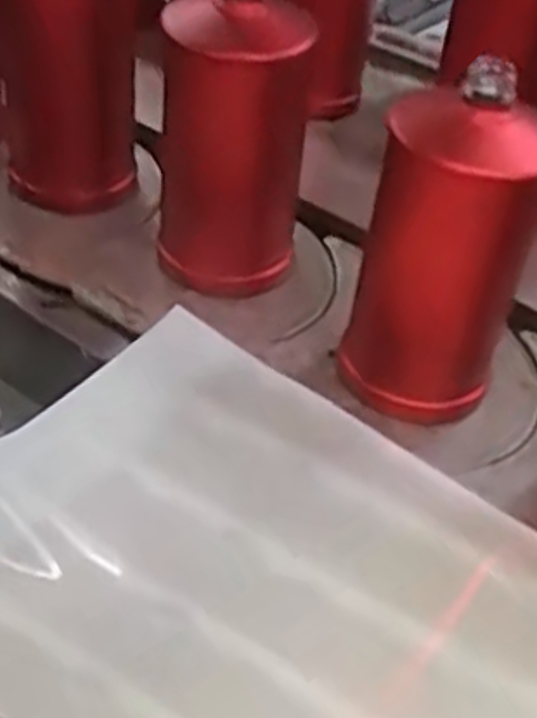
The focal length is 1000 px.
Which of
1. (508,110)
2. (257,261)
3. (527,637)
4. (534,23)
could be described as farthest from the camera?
(534,23)

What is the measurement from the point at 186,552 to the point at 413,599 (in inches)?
3.84

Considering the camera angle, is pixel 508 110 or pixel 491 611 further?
pixel 508 110

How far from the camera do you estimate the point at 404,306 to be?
0.544 metres

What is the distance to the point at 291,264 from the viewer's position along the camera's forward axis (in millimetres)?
667

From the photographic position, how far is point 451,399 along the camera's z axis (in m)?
0.575

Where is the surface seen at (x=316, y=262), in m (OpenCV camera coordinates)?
(0.032, -0.065, 0.682)

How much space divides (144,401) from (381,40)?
0.597 m

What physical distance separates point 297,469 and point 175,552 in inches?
2.97

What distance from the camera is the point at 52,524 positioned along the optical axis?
1.383 feet

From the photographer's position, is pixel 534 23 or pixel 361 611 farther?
pixel 534 23

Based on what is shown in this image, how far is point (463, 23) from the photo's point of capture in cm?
77.9

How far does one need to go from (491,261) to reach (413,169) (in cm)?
6.5

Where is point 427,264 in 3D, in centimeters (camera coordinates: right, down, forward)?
(8.3, -4.9, 52.4)

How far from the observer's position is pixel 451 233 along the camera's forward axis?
51.1 centimetres

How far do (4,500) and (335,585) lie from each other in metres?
0.143

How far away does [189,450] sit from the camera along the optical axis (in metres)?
0.465

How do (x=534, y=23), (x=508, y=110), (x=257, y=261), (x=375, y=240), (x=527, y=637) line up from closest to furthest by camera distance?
(x=527, y=637), (x=508, y=110), (x=375, y=240), (x=257, y=261), (x=534, y=23)

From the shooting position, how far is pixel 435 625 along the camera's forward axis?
1.339ft

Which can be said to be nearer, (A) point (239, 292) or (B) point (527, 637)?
(B) point (527, 637)

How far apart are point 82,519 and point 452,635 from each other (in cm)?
16.3

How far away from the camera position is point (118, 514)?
0.436 meters

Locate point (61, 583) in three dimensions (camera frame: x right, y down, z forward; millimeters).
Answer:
(-84, 91, 404)
